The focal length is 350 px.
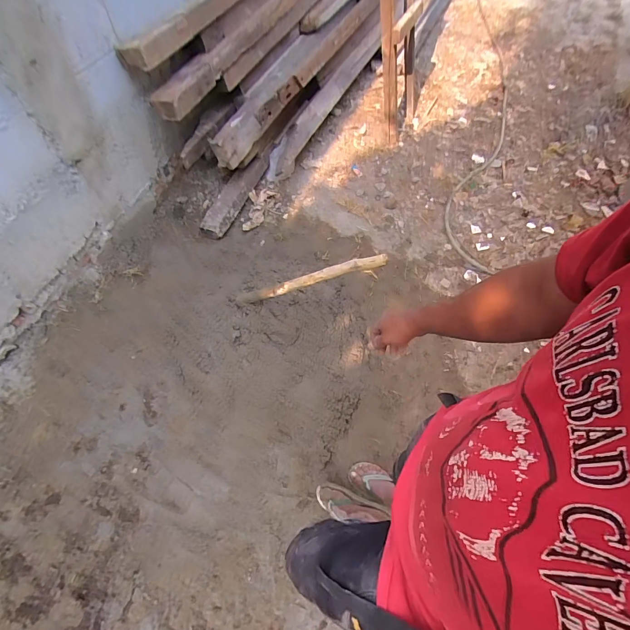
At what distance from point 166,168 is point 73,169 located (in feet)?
1.68

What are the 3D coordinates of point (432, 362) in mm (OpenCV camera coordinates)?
(518, 208, 1522)

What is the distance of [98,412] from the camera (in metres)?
1.34

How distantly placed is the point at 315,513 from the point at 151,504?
575mm

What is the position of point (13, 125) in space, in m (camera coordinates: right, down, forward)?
(-0.975, -0.612, 1.122)

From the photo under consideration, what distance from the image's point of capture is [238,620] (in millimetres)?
1083

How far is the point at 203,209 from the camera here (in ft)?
5.97

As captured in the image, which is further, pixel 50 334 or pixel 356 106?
pixel 356 106

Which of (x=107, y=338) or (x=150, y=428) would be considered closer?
(x=150, y=428)

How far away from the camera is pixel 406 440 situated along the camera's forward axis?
132.9 cm

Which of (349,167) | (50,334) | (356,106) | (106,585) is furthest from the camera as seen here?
(356,106)

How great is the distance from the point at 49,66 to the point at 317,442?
1.59 metres

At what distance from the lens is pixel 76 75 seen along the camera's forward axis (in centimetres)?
124.0

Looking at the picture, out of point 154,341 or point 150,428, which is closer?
point 150,428

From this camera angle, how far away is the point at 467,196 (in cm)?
206.8

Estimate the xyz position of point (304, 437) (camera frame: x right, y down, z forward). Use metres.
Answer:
(-0.038, 0.460, 1.299)

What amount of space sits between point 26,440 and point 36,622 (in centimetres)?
56.7

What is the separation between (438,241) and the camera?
6.185ft

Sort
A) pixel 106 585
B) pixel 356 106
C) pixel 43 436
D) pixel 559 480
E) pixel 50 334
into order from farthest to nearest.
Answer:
pixel 356 106
pixel 50 334
pixel 43 436
pixel 106 585
pixel 559 480

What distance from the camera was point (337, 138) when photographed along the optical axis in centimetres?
208.8

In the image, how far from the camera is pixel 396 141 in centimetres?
219.0

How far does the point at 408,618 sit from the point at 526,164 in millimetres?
2643

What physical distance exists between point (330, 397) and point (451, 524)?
1013 millimetres
